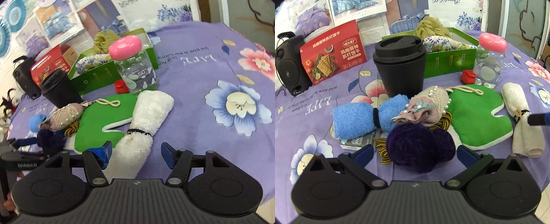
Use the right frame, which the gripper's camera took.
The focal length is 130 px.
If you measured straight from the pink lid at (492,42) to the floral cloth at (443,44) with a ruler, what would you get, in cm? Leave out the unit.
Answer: 10.5
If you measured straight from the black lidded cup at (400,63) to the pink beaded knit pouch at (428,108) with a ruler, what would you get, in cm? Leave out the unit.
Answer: 7.3
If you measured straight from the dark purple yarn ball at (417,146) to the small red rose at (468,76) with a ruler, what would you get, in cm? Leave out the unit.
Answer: 21.5
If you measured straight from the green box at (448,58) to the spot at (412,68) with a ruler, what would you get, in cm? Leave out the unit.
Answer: 14.4
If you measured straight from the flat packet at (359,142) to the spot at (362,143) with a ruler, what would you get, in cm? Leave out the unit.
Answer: 0.5
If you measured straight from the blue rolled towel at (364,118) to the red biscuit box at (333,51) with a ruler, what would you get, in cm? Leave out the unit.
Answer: 32.5
